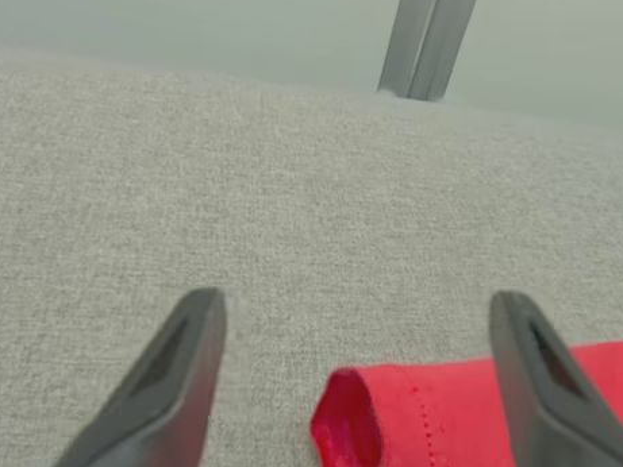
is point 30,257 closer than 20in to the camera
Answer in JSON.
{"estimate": true}
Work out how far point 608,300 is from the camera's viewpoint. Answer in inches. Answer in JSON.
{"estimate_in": 10.0}
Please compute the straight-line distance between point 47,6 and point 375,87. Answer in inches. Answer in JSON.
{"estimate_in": 12.8}
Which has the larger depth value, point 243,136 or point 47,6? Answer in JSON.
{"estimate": "point 47,6"}
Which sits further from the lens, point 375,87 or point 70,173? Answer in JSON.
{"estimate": "point 375,87"}
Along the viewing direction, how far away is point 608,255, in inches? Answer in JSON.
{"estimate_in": 11.0}
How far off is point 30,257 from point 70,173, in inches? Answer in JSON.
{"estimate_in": 2.1}
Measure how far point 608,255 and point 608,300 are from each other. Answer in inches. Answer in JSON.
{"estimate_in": 1.3}
